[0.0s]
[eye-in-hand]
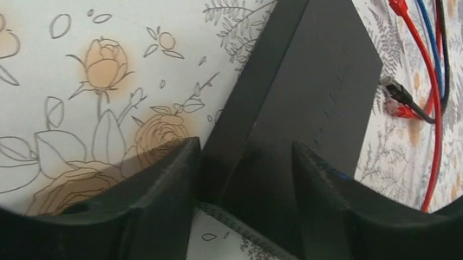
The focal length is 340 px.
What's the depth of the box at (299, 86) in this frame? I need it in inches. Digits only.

6.8

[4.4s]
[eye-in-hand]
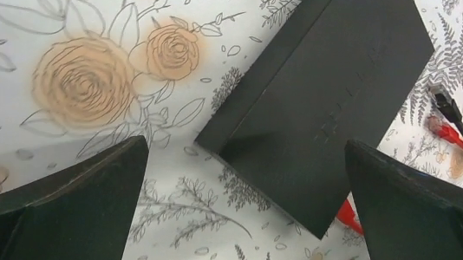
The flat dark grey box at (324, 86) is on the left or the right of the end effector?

right

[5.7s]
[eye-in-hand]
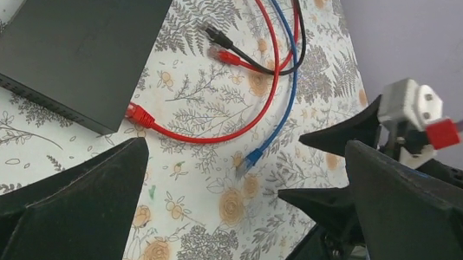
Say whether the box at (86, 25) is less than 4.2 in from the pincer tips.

no

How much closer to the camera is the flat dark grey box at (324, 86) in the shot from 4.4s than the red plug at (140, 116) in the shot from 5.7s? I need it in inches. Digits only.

4.5

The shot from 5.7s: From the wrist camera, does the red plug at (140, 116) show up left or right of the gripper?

left

